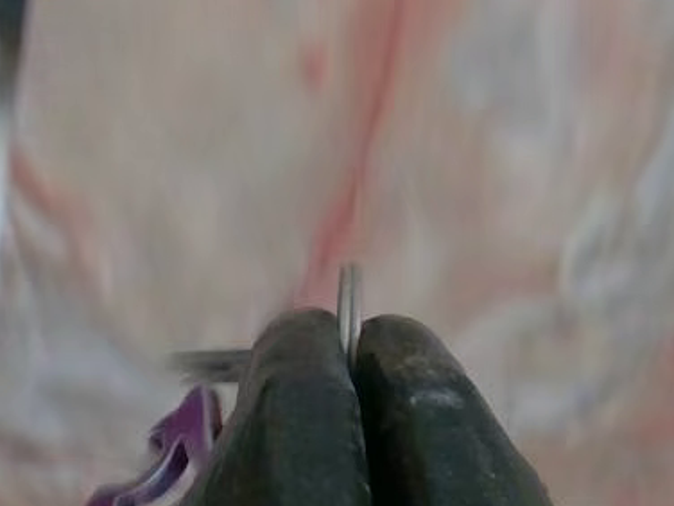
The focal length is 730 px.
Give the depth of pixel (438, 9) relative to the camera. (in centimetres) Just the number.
22
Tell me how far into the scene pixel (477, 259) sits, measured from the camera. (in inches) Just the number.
11
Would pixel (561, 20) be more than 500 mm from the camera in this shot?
no
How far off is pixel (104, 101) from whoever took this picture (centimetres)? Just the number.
26
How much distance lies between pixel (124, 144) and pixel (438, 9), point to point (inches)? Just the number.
5
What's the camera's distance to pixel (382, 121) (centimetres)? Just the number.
25
